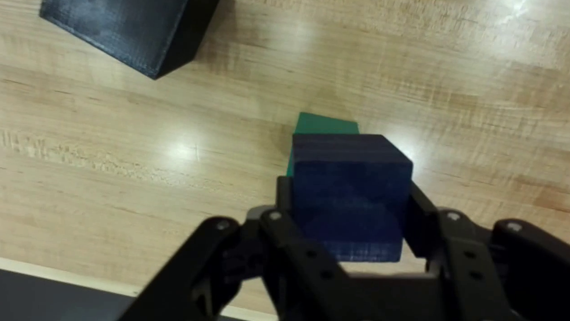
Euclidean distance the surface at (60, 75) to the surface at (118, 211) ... 0.126 m
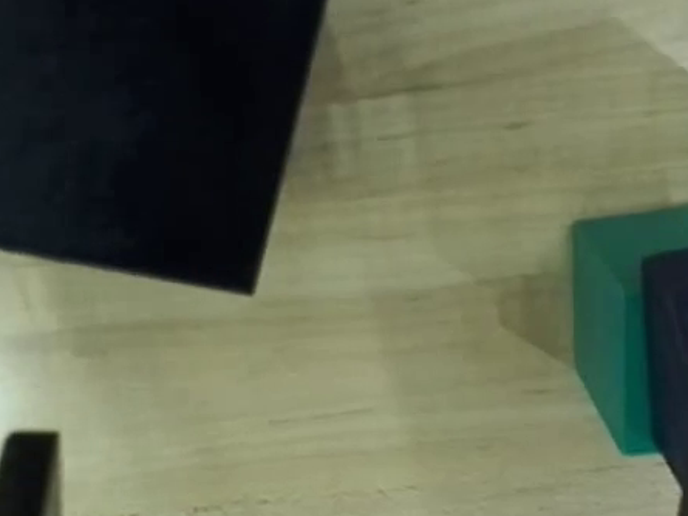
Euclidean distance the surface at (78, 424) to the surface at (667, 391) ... 0.157 m
